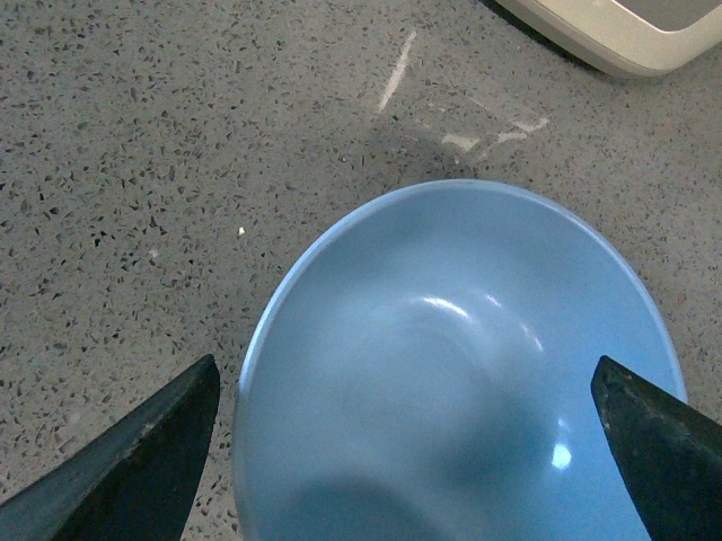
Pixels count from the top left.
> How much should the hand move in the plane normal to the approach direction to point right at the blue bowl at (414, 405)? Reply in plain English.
You'd move 0.009 metres right and 0.044 metres down.
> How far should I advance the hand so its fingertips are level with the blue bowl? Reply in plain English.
It's 0.033 metres.
